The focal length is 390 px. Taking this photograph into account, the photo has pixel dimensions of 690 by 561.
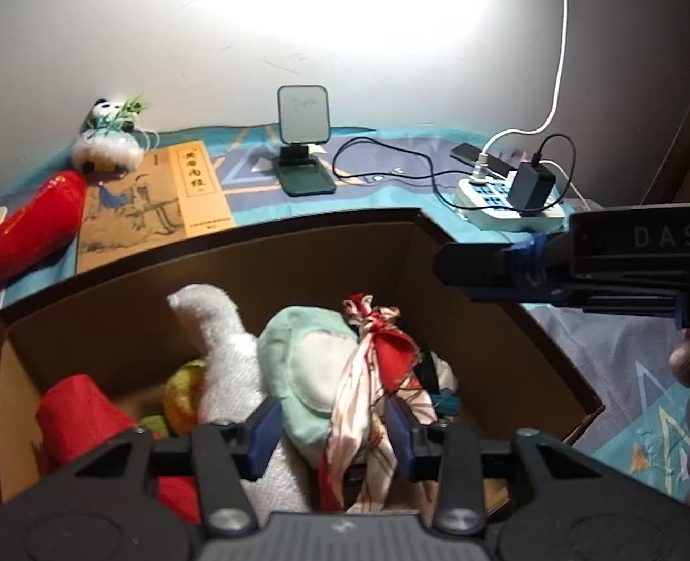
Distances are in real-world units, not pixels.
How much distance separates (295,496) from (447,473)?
12.3 cm

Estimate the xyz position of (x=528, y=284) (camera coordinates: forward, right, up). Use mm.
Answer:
(128, 65, -1)

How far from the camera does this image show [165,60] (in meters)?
0.439

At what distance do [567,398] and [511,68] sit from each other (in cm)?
69.3

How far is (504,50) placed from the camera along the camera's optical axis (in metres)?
0.615

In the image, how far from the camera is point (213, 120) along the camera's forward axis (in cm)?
53.7

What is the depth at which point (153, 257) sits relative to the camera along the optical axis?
225mm

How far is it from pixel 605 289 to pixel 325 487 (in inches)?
5.38

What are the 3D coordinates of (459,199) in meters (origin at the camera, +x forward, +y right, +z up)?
(0.515, 0.157, 0.113)

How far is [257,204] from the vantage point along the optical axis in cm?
46.0

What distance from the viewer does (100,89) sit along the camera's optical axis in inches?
16.53

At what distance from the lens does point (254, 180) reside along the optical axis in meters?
0.505

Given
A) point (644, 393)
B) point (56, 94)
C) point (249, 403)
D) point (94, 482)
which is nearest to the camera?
point (94, 482)

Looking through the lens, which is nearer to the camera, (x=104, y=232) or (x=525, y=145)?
(x=104, y=232)

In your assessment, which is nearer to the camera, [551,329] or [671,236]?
[671,236]

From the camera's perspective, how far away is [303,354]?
0.687 feet

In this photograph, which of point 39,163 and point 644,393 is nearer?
point 644,393

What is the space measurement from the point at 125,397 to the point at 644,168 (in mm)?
1563

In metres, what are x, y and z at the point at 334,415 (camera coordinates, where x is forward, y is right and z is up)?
(0.172, -0.005, -0.061)

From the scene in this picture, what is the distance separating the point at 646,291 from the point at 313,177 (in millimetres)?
464

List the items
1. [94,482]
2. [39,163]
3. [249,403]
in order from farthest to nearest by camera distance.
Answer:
[39,163]
[249,403]
[94,482]

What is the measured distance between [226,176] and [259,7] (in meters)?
0.253

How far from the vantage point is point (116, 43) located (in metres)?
0.388
